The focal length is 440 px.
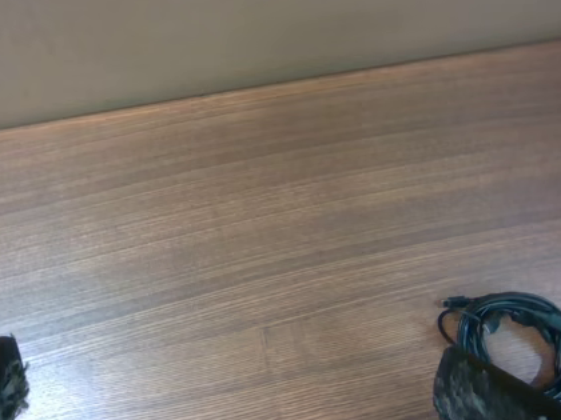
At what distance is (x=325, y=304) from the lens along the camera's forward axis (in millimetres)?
432

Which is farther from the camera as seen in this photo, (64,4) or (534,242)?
(534,242)

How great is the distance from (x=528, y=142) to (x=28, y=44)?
21.81 inches

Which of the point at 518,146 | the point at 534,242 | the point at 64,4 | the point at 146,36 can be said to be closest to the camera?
the point at 64,4

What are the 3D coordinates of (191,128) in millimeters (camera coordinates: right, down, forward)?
(-105, -95, 500)

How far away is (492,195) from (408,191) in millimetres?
92

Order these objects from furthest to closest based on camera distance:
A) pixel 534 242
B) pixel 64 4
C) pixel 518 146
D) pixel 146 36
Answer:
pixel 518 146 → pixel 534 242 → pixel 146 36 → pixel 64 4

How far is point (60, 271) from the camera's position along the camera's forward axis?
42.0 centimetres

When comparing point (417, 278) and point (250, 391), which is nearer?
point (250, 391)

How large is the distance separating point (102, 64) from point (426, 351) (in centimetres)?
44.0

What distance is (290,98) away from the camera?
52.9 centimetres

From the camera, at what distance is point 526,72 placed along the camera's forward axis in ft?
1.886

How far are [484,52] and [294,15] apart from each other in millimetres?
275

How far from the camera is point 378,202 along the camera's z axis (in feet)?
1.583

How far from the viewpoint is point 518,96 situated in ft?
1.829

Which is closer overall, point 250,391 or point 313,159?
point 250,391

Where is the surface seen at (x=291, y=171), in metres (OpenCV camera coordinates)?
(0.011, -0.043, 0.489)

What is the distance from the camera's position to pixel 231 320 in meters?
0.417

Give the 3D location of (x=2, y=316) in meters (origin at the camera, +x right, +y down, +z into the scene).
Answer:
(-0.273, 0.105, 0.396)

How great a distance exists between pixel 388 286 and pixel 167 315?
220 millimetres

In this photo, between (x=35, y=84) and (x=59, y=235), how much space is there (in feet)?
0.551

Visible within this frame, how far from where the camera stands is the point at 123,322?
40.6cm

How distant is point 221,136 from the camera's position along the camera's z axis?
0.499 m
